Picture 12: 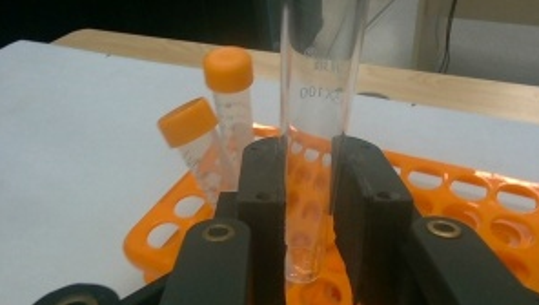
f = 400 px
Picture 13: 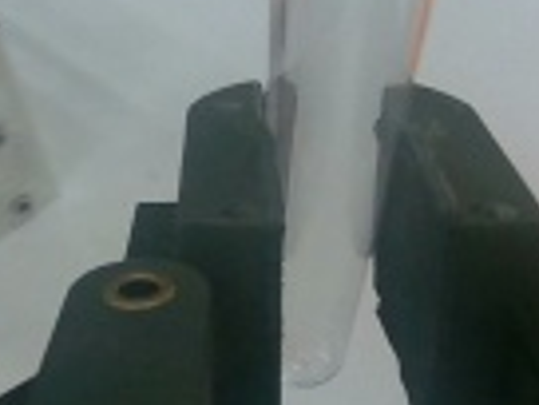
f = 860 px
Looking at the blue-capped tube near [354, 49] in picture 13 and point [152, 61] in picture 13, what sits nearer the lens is the blue-capped tube near [354, 49] in picture 13.
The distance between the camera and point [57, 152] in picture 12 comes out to 371 mm.
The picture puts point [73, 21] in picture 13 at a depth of 363 mm.
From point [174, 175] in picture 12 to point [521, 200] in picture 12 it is 244 mm.
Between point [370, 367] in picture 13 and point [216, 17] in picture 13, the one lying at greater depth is point [216, 17] in picture 13.
